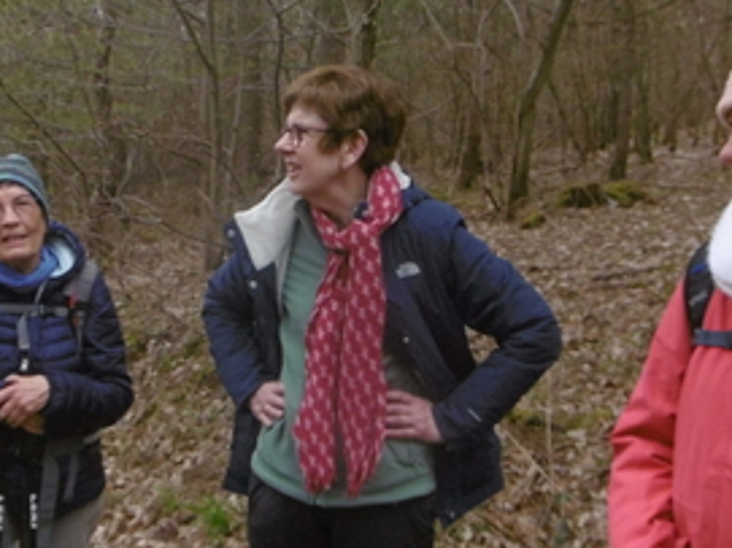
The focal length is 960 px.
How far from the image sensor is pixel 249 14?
26.0 ft

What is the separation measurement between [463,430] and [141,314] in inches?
276

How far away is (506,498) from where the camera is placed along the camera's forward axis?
17.2 feet

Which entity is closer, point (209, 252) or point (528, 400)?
point (528, 400)

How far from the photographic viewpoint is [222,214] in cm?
770

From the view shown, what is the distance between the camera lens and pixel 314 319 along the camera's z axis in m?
2.75

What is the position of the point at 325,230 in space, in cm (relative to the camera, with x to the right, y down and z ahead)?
(-12, -13, 279)

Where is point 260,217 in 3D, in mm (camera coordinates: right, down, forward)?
(-319, -170, 2851)

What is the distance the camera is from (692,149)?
21.7m

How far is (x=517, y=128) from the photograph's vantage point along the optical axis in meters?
12.4

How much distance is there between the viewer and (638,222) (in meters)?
11.7

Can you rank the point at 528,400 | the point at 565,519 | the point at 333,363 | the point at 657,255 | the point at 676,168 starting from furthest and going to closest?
the point at 676,168 > the point at 657,255 > the point at 528,400 > the point at 565,519 > the point at 333,363

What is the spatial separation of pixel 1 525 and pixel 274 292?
4.22ft

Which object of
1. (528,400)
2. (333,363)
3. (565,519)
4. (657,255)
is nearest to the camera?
(333,363)

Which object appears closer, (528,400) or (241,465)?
(241,465)

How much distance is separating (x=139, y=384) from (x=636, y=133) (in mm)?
14485

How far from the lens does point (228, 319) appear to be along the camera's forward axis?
3.03 meters

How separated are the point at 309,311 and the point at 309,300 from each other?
32mm

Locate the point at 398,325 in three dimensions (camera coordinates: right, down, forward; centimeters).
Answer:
(9, 14, 273)

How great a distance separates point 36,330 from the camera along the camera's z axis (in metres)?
3.19

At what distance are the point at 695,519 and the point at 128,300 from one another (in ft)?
25.8

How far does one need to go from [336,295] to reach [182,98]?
616 centimetres

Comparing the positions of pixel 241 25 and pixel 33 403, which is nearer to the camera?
pixel 33 403
